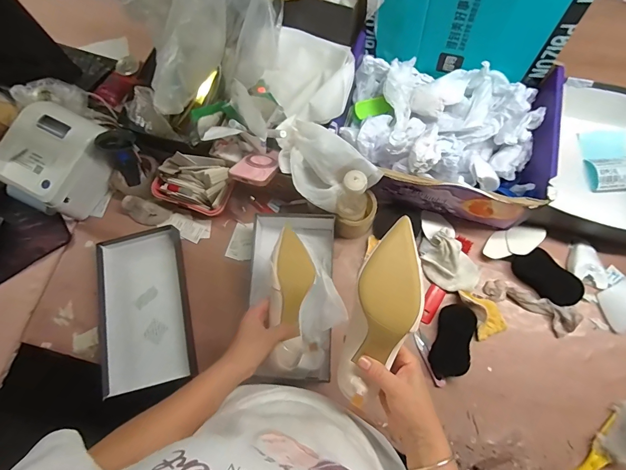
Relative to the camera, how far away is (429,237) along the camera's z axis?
0.69 metres

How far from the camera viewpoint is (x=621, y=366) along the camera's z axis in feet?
2.04

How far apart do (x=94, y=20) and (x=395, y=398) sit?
1321 mm

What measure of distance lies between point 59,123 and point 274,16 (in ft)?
1.59

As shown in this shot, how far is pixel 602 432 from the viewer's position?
0.58m

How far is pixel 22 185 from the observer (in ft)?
2.11

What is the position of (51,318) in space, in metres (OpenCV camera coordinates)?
(-0.519, 0.166, 0.688)

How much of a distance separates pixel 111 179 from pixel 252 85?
37.3 centimetres

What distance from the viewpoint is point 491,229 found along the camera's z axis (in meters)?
0.72

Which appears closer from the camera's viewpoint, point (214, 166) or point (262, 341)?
point (262, 341)

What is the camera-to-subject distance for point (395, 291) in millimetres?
382

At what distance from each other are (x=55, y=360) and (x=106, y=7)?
3.706 ft

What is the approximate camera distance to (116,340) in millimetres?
667

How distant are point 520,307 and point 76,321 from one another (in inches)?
34.46

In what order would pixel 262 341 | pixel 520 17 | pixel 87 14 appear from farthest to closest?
pixel 87 14, pixel 520 17, pixel 262 341

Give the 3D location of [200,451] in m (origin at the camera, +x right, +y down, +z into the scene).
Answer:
(-0.091, 0.175, 0.281)

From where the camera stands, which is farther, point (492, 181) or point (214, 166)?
point (214, 166)

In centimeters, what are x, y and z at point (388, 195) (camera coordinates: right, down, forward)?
(15.3, -8.1, 70.6)

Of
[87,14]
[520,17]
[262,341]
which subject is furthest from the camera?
[87,14]

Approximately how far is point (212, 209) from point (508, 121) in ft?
2.02

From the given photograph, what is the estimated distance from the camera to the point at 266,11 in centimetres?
61.6

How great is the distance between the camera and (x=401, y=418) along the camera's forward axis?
397mm

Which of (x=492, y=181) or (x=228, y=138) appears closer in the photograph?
(x=492, y=181)
